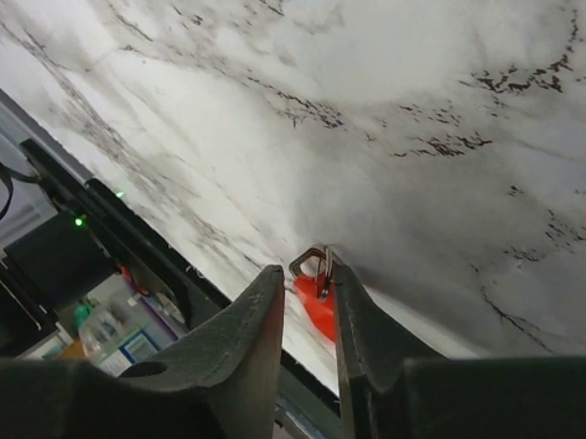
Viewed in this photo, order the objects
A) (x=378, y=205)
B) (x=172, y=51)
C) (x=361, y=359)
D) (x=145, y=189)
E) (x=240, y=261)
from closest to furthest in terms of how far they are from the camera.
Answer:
(x=361, y=359), (x=378, y=205), (x=172, y=51), (x=240, y=261), (x=145, y=189)

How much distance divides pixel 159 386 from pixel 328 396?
225 mm

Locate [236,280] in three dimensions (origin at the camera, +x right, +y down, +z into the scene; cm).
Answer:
(-2.8, 3.0, 24.3)

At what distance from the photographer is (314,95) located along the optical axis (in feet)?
0.36

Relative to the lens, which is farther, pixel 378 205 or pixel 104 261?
pixel 104 261

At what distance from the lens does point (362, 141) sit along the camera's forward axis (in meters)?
0.11

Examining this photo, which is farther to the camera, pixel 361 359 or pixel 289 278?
pixel 289 278

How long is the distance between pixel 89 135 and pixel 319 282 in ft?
0.57

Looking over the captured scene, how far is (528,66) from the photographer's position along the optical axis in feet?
0.23

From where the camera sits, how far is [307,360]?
241mm

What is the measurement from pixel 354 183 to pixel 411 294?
3.7 centimetres

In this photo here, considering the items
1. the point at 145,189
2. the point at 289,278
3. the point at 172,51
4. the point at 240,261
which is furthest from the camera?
the point at 145,189

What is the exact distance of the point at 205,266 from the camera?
0.877ft

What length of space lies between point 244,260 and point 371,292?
0.260 ft

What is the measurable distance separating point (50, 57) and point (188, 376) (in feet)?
0.71

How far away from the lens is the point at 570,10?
0.06 m

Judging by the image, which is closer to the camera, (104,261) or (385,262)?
(385,262)

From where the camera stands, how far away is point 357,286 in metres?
0.12

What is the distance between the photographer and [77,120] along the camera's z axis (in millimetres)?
269

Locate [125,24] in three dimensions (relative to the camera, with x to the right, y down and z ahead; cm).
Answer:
(-5.3, -6.2, 15.7)

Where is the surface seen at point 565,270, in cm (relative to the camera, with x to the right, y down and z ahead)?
(5.2, 1.0, 8.9)

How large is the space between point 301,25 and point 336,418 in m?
0.23

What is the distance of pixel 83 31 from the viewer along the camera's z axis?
0.18 m
